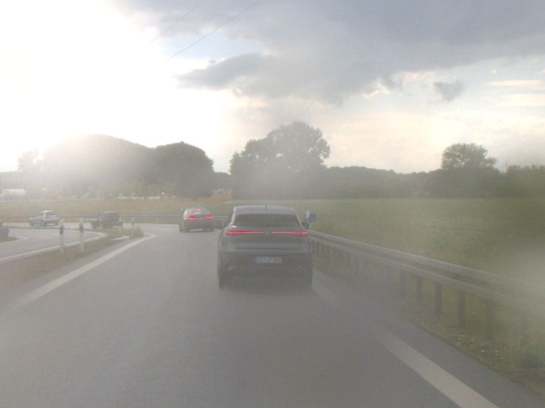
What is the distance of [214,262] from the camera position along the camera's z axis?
17274 mm

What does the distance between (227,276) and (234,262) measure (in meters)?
0.26

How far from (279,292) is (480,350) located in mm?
6994

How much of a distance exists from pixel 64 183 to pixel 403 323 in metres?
21.1

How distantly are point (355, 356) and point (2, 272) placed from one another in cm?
1405

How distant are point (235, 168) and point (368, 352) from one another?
24.8ft

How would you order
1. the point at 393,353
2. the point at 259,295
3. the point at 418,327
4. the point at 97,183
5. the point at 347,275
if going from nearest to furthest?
1. the point at 393,353
2. the point at 418,327
3. the point at 259,295
4. the point at 347,275
5. the point at 97,183

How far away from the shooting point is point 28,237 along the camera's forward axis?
3177 cm

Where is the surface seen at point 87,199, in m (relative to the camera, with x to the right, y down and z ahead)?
(-6.10, -0.13, 32.24)

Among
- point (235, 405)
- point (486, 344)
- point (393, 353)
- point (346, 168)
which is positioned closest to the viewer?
point (235, 405)

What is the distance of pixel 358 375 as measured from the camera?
8.89 meters

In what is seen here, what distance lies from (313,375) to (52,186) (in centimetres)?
2422

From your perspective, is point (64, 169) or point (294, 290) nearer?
point (294, 290)

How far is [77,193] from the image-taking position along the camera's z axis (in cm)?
3217

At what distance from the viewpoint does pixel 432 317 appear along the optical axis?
14.1m

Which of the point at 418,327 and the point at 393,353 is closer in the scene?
the point at 393,353

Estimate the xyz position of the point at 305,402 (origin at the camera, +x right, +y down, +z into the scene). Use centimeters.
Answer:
(25, 149, 772)

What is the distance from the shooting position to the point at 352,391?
8.05 metres

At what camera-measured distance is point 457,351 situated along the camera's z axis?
36.7 ft

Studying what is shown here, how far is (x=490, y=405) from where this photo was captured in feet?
25.3

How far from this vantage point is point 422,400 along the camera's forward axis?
781 centimetres

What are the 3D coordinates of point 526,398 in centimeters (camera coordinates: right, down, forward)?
(202, 148, 790)

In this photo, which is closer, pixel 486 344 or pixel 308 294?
pixel 486 344
